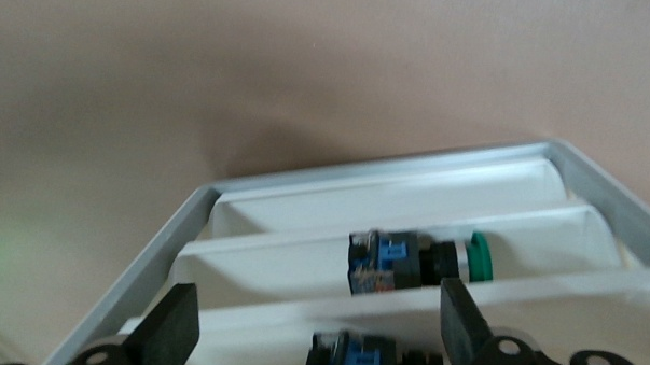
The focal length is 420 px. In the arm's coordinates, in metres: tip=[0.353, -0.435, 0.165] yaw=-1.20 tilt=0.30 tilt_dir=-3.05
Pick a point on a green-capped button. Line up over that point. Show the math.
Green-capped button: at (420, 262)
Going straight down, the gripper lands at: (352, 133)
Error right in the picture: about 0.044 m
Error up in the picture: about -0.030 m
Picture right, in the arm's axes = (cos(yaw), sin(yaw)) = (cos(-1.20), sin(-1.20)) = (0.362, -0.932)
Picture up, in the arm's axes = (-sin(yaw), cos(yaw)) = (0.932, 0.362)
Move = error right * picture right + error up * picture up = 0.044 * (0.362, -0.932) + (-0.030) * (0.932, 0.362) = (-0.012, -0.052) m
Goal = tip + move = (0.353, -0.435) + (-0.012, -0.052) = (0.341, -0.487) m
Distance to move = sqrt((-0.012)^2 + (-0.052)^2) = 0.053 m
Lined up before the move (within 0.02 m)? 0.053 >= 0.02, so no
